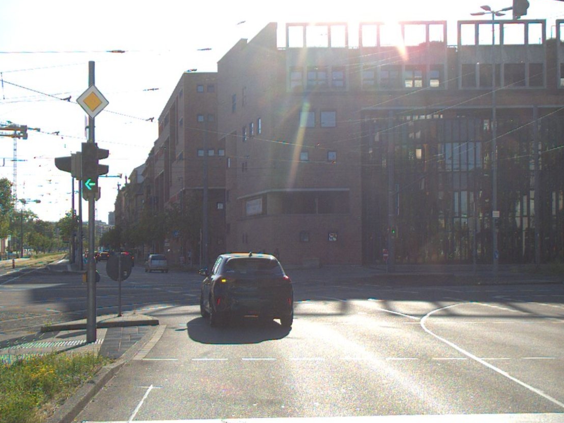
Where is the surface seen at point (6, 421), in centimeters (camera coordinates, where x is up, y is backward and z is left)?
(-161, -653, 221)

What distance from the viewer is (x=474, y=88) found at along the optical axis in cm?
7135

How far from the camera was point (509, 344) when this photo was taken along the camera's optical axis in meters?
13.6

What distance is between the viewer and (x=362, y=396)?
8.65 meters

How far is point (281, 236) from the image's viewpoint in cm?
7071

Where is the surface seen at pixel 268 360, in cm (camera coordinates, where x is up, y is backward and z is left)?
(-194, -1122, 18)

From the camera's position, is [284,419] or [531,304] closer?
[284,419]

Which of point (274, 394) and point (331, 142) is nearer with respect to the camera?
point (274, 394)

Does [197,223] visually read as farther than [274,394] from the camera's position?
Yes

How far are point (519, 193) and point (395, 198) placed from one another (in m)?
11.8

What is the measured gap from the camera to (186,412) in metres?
7.64

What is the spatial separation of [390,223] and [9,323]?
151ft

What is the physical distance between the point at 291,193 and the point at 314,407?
2643 inches

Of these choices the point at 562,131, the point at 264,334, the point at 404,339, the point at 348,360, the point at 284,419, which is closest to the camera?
the point at 284,419

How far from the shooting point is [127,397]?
332 inches

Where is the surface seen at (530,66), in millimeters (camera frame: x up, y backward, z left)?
(12505, -75882, -22510)

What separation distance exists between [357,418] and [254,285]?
28.5 feet

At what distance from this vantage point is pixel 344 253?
70626 millimetres

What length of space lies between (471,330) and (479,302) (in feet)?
26.5

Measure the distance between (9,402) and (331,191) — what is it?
67.0 m

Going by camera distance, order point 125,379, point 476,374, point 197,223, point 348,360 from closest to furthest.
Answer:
point 125,379
point 476,374
point 348,360
point 197,223

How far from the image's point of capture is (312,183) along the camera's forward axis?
233ft

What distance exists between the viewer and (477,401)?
841cm
